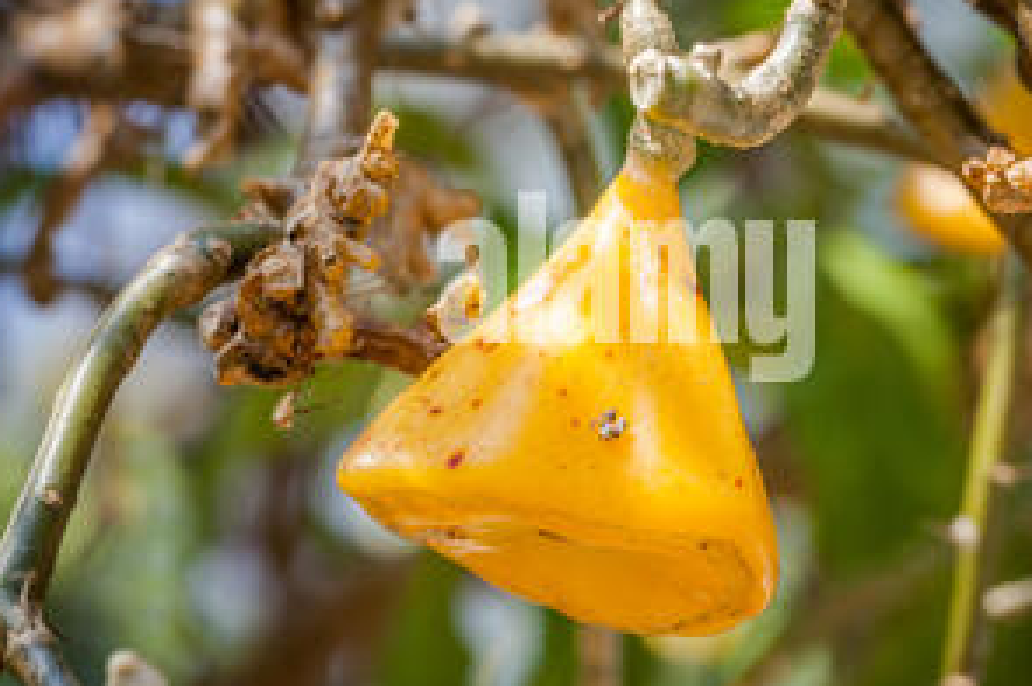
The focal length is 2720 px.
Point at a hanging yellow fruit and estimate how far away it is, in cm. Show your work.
Location: (585, 439)
Edges: (599, 624), (627, 162)
Span in pixels = √((627 − 599)² + (624 − 162)²) = 463 px
Real span ≈ 4.2 cm
Distance = focal length × real span ÷ span in pixels = 2720 × 4.2 ÷ 463 = 24.7 cm
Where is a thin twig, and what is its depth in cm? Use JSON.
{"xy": [970, 544], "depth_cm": 35.5}
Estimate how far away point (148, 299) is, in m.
0.246
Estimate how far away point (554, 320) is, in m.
0.251
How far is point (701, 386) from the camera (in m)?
0.249
